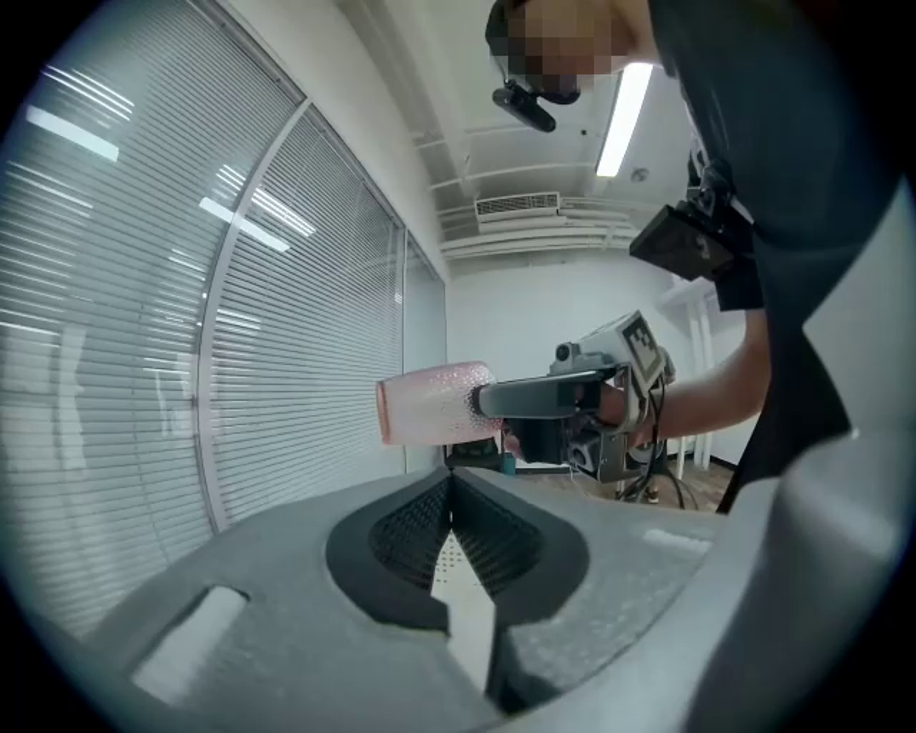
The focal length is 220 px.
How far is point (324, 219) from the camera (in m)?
0.739
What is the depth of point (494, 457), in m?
2.217
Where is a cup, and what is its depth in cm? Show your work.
Position in the image: (428, 404)
Endpoints: (431, 368), (443, 445)
Apparent size = sqrt((443 - 431)**2 + (445 - 368)**2) = 78 px
Real size ~ 6.1 cm
Distance from the camera = focal length * real size / apparent size = 220 * 6.1 / 78 = 17.2 cm
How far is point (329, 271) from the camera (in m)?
0.805
